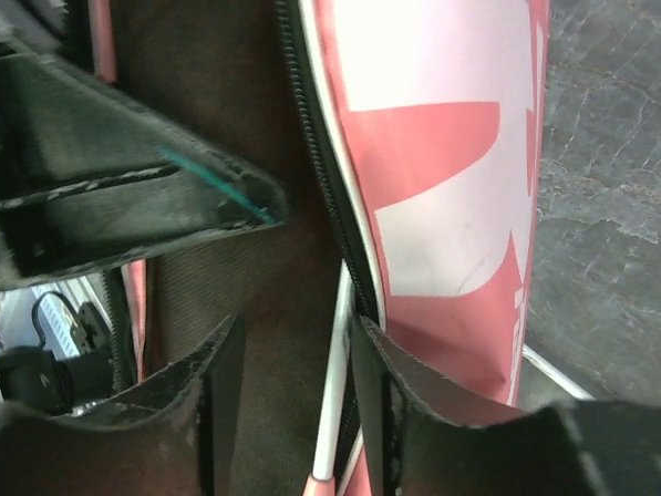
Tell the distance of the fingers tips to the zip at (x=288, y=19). The distance separating the zip at (x=288, y=19) from the fingertips is 0.092 m.
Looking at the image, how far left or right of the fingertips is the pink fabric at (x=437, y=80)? The side-to-side move that centers the gripper on the pink fabric at (x=437, y=80) is 0.036 m to the right.
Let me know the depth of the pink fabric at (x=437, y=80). Seen from the camera, the pink fabric at (x=437, y=80) lies at a depth of 0.108 m.
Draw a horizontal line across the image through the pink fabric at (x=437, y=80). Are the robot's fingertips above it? No.
